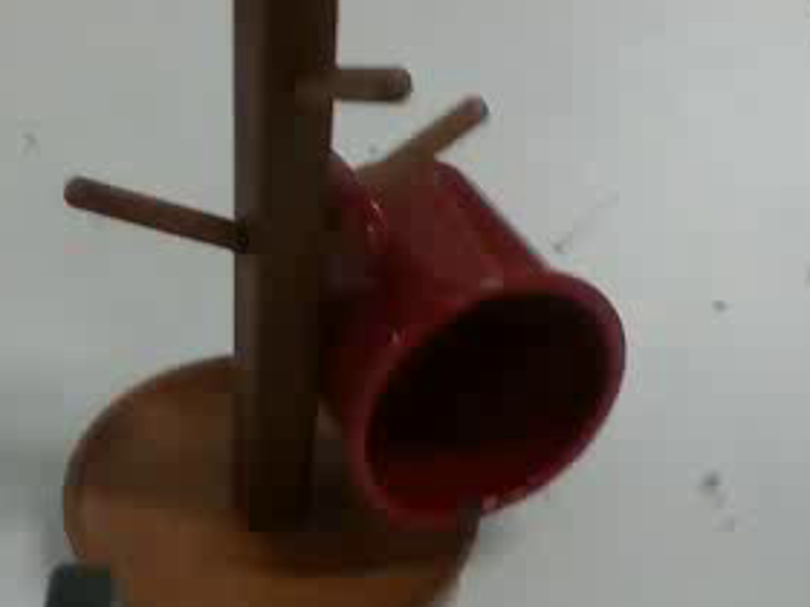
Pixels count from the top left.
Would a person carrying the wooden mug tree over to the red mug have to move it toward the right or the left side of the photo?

right

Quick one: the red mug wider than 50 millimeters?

Yes

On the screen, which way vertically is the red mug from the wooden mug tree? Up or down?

up

